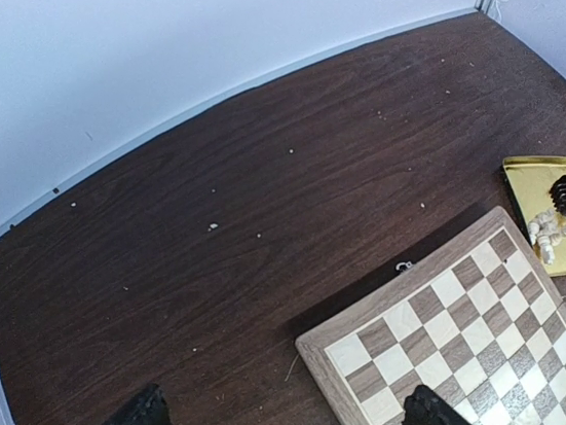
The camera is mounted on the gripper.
What's the depth of the point at <234, 60> in this frame?
18.7in.
Between the point at <548, 121> and the point at <9, 281>, how far is it?
34.6in.
How far into the scene is the point at <498, 144>, counting from the camera?
17.3in.
